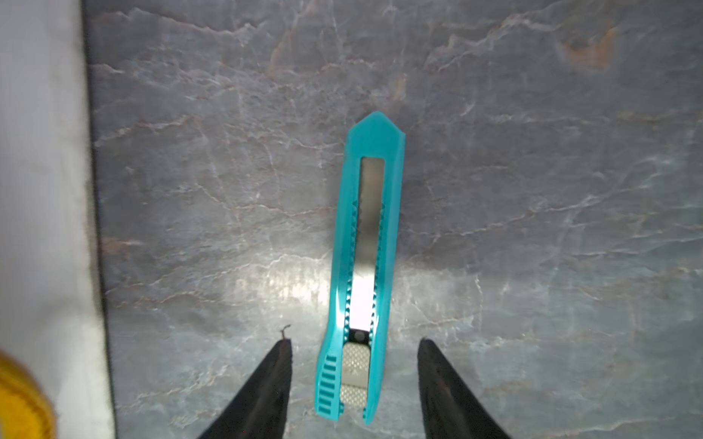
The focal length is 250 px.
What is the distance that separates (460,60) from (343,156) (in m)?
0.058

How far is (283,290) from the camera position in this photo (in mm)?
133

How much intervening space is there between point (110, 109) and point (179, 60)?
1.66 inches

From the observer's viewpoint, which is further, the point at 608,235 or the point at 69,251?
the point at 69,251

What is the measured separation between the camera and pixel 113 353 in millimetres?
157

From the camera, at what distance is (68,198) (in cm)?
12.7

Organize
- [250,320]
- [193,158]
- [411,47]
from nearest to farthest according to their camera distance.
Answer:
[411,47], [193,158], [250,320]

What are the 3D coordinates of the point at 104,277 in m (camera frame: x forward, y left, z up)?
(0.143, 0.138, -0.030)

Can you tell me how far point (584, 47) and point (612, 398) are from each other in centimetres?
15.6

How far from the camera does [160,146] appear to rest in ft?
0.392

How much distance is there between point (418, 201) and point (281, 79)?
7.7 centimetres

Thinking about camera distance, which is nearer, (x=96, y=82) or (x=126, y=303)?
(x=96, y=82)

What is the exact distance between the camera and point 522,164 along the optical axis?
10.6cm

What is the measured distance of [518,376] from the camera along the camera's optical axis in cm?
13.2

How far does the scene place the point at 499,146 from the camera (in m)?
0.105

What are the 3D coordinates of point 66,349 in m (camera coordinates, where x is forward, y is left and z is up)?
(0.157, 0.175, -0.074)

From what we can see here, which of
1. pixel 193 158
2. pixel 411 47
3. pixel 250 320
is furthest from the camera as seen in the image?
pixel 250 320

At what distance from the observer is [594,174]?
4.11 inches

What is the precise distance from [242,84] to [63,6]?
80mm

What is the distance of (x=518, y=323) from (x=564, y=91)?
9.7cm

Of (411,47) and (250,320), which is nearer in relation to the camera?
(411,47)

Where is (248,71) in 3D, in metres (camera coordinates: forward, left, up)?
(0.107, 0.044, 0.059)

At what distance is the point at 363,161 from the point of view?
106mm
